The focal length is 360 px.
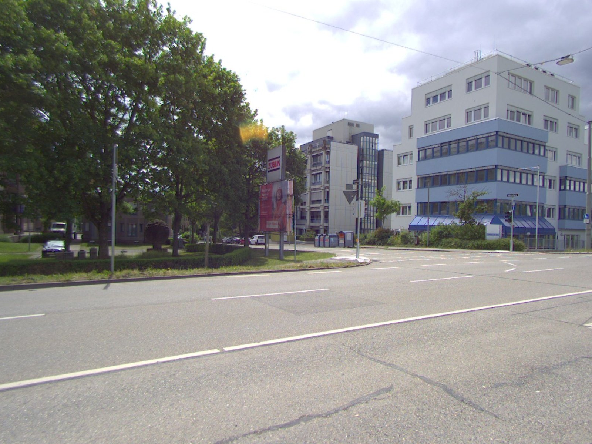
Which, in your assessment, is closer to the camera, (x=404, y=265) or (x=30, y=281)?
(x=30, y=281)

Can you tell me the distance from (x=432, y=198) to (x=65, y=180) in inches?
1728

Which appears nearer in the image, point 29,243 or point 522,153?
point 29,243

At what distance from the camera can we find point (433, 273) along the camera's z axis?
11987mm

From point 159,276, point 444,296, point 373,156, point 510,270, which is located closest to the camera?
point 444,296

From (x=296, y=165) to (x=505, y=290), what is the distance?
25.9m

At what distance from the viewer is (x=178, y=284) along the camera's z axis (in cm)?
903

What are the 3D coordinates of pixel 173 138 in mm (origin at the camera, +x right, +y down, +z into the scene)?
(-5859, -3801, 17214)

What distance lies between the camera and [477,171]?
49.1 m

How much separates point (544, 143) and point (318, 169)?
3518 centimetres

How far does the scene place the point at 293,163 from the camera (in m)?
34.2

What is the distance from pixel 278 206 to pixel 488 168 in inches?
1437

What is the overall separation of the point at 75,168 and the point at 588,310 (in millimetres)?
17052

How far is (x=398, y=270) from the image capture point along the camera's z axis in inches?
504

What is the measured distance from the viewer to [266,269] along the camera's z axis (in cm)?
1263

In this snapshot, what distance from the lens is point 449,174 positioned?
47.7 metres

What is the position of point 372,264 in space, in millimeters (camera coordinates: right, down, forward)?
(3172, 1683, 15213)

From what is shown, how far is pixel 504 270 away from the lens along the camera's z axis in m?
13.1

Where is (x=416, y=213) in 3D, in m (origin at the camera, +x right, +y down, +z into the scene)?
(16.65, -1.17, 51.10)

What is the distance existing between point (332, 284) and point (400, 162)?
49202 mm

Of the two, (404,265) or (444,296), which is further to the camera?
(404,265)

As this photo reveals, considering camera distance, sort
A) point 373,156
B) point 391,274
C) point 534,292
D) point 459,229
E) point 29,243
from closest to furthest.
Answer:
point 534,292 < point 391,274 < point 459,229 < point 29,243 < point 373,156

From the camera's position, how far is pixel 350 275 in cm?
1128
